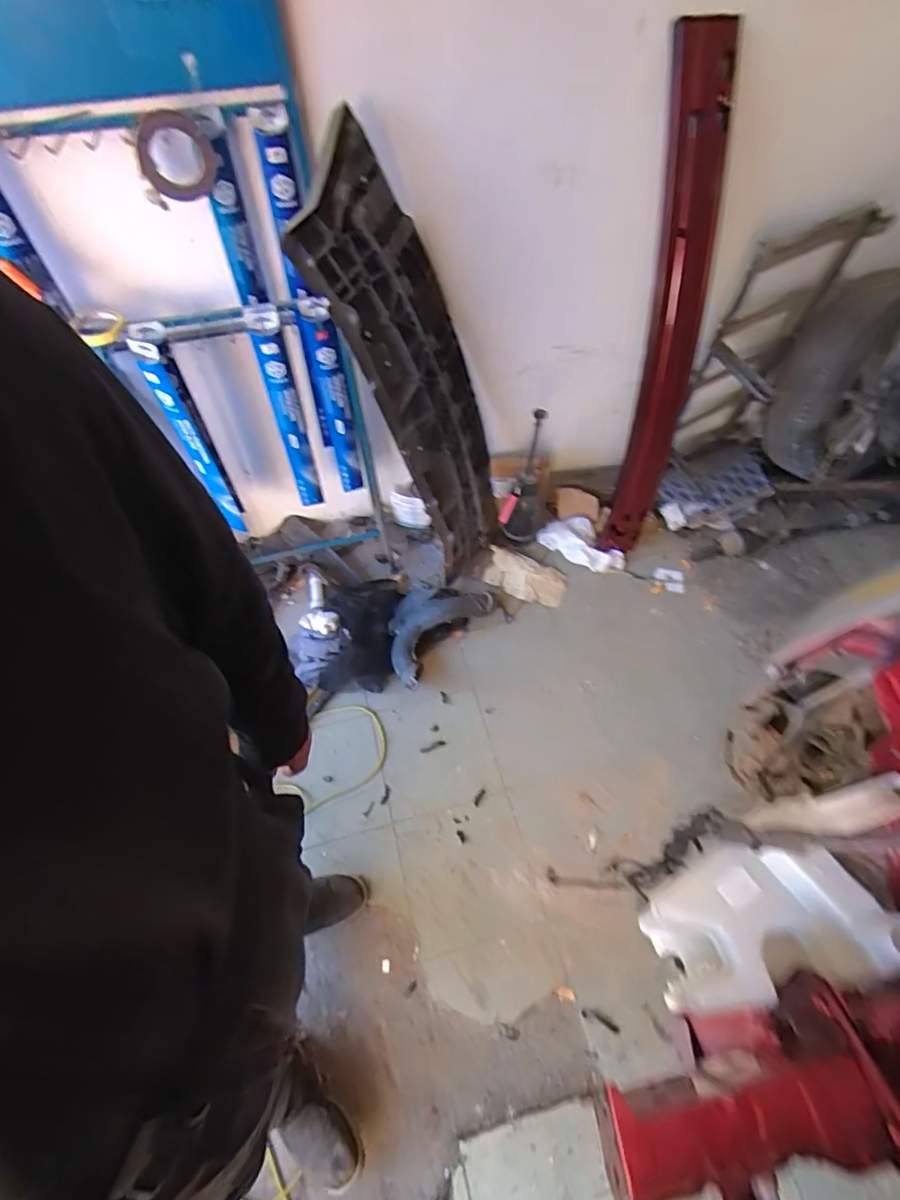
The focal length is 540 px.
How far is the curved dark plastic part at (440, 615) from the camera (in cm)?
161.0
